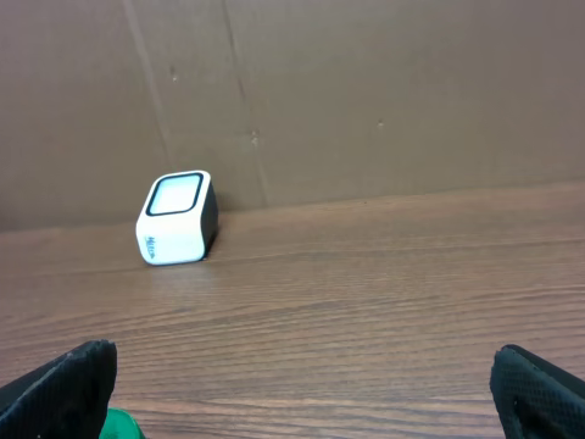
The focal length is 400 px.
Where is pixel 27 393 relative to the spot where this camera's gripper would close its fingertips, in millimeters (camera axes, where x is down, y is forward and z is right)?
(-5, -26, -48)

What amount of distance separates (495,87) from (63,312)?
0.620 metres

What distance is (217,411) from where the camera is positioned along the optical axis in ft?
1.017

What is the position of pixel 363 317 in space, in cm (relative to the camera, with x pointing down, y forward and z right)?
(9.4, 37.8, 6.9)

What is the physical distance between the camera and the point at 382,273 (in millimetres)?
437

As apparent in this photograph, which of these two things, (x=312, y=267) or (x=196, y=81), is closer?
(x=312, y=267)

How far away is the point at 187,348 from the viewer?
38.2cm

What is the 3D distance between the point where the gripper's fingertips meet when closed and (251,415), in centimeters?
23.8

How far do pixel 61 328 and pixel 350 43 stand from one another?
500mm

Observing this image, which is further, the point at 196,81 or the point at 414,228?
the point at 196,81

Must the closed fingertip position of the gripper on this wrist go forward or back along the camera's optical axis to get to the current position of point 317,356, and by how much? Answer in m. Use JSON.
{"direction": "forward", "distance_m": 0.248}

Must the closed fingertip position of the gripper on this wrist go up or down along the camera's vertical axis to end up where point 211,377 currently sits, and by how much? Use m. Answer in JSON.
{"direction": "down", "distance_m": 0.102}

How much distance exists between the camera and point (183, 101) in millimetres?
604

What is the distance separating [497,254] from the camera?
1.420ft

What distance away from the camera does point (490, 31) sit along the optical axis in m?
0.496

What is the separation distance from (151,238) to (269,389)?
0.281m

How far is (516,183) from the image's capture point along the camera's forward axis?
0.575 metres

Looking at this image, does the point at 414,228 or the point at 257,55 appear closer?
the point at 414,228

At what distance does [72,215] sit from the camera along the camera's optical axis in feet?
2.409

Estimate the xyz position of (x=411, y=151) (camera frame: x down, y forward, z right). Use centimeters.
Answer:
(-10.0, 58.1, 17.7)

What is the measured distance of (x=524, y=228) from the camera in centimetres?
47.0

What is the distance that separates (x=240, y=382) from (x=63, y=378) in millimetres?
276

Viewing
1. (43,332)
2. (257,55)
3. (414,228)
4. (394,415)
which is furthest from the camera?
(257,55)

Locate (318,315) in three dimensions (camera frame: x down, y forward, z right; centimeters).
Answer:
(9.5, 39.3, 2.7)

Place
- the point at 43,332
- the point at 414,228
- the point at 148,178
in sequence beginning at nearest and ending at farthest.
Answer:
the point at 43,332
the point at 414,228
the point at 148,178

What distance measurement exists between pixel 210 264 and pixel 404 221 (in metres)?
0.266
